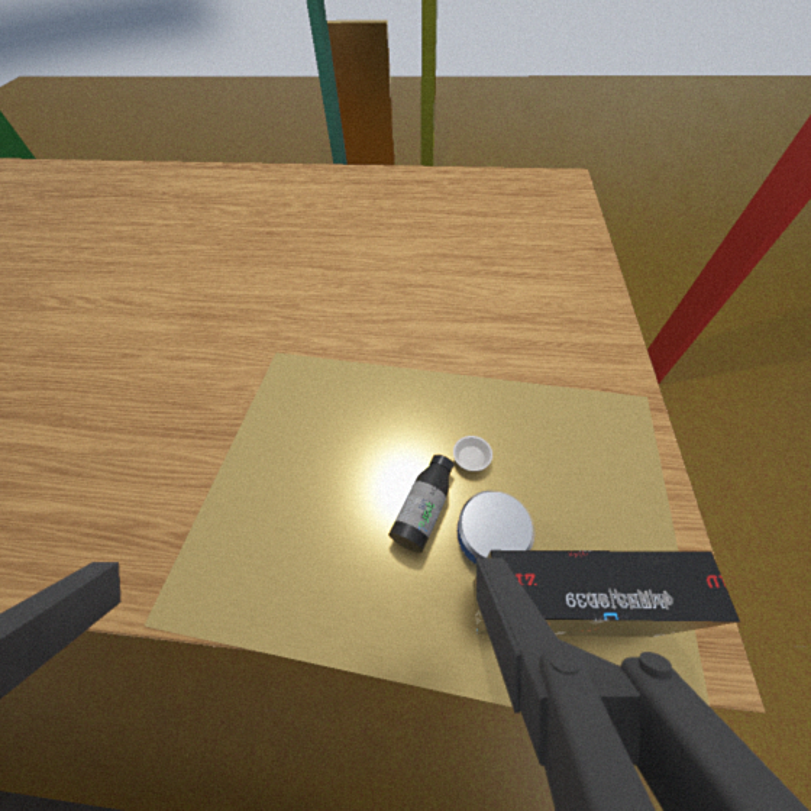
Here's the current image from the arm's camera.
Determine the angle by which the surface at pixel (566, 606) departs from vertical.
90 deg
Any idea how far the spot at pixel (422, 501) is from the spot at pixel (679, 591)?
243 mm
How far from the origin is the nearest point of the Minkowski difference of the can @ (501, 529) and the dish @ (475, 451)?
33 mm
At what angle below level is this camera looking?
55 deg
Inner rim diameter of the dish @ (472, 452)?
46 mm
